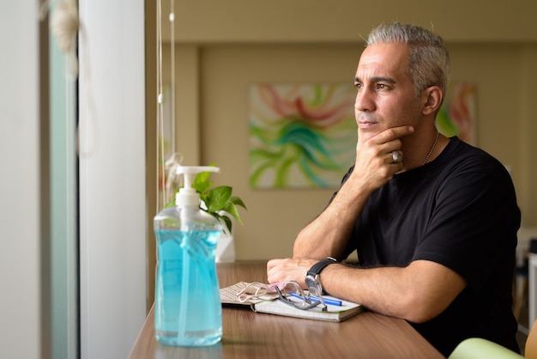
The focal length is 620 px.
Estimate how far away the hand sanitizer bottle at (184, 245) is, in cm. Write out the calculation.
Opposite edges: (186, 166), (188, 345)
Actual size parallel to the image plane ≈ 29.2 cm
Apparent size = sqrt((188 - 186)^2 + (345 - 166)^2) = 179 px
Depth = focal length * actual size / apparent size = 620 * 29.2 / 179 = 101.1 cm
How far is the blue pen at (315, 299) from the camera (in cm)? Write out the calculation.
Opposite edges: (289, 293), (342, 303)
Actual size parallel to the image plane ≈ 11.8 cm
Apparent size = sqrt((342 - 289)^2 + (303 - 293)^2) = 54 px
Depth = focal length * actual size / apparent size = 620 * 11.8 / 54 = 135.5 cm
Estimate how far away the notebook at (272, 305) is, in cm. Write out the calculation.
Opposite edges: (220, 290), (353, 315)
Actual size parallel to the image plane ≈ 28.1 cm
Apparent size = sqrt((353 - 220)^2 + (315 - 290)^2) = 135 px
Depth = focal length * actual size / apparent size = 620 * 28.1 / 135 = 129.1 cm
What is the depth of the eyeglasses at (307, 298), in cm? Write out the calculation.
Opposite edges: (275, 291), (325, 302)
Actual size parallel to the image plane ≈ 10.7 cm
Apparent size = sqrt((325 - 275)^2 + (302 - 291)^2) = 51 px
Depth = focal length * actual size / apparent size = 620 * 10.7 / 51 = 130.1 cm
